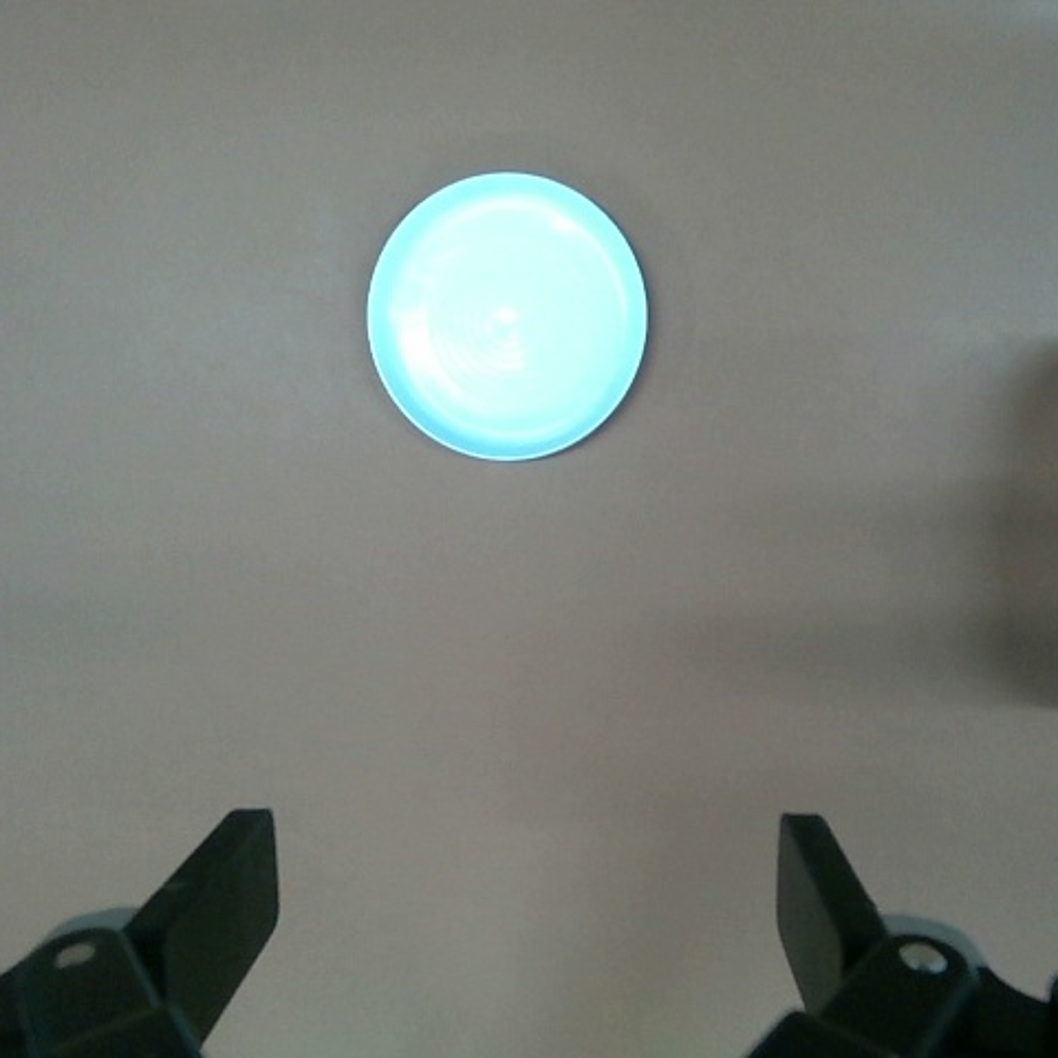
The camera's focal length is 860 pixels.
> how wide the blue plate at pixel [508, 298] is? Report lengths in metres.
Approx. 0.185 metres
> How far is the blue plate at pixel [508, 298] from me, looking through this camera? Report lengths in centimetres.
Approx. 57.1 centimetres
